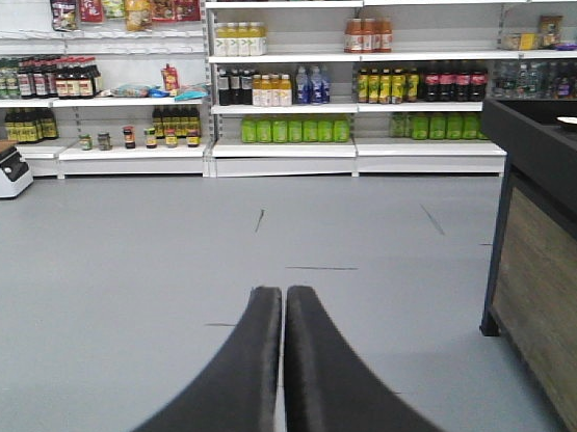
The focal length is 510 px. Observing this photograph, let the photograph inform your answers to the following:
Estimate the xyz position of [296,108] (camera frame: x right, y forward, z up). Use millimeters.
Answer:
(47, 3104, 655)

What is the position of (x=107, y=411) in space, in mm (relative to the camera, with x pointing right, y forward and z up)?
(-485, 1406, -525)

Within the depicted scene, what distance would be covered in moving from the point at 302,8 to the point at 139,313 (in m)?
2.223

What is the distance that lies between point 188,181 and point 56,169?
33.12 inches

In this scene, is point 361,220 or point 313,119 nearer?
point 361,220

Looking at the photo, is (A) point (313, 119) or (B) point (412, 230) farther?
(A) point (313, 119)

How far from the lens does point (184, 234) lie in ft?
8.006

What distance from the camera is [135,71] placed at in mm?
3402

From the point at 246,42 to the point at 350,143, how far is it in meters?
0.918

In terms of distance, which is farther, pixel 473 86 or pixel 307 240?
pixel 473 86

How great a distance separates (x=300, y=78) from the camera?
3122mm

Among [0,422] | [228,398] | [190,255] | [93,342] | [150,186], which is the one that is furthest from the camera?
[150,186]

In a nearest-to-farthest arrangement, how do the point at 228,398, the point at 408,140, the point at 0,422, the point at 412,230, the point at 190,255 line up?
the point at 228,398
the point at 0,422
the point at 190,255
the point at 412,230
the point at 408,140

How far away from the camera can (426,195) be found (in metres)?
2.888

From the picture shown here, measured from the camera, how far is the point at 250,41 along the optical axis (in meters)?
2.971

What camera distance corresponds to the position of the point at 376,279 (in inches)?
79.85

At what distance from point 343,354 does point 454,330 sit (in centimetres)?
174.4

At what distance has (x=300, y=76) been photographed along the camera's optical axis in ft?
10.242

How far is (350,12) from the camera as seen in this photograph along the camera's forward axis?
3199mm

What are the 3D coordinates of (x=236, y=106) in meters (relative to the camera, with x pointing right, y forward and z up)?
(-0.328, 3.187, 0.686)

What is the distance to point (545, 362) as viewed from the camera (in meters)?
1.283

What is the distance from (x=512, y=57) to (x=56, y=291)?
266.4cm

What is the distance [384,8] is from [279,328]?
3389 millimetres
